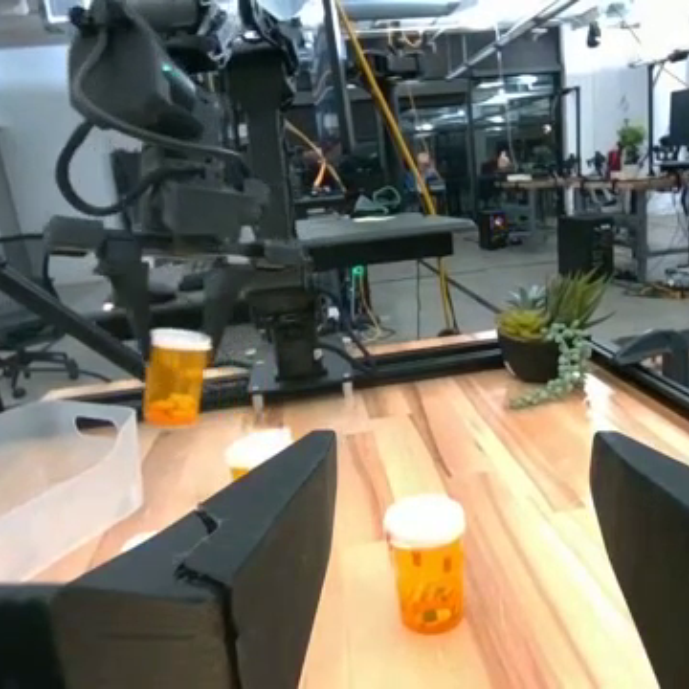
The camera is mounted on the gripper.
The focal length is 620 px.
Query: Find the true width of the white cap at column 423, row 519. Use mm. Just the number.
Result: 46
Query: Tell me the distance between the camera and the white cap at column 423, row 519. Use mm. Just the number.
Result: 351
